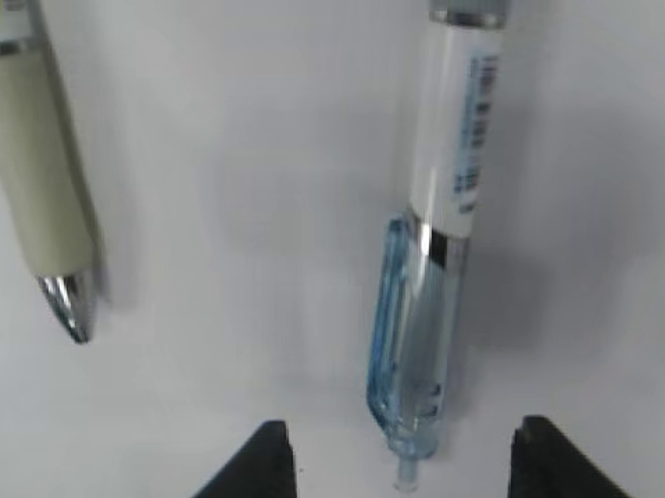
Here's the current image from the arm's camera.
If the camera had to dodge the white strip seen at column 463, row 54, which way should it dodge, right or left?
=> left
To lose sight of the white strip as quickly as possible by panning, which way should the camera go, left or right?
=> left
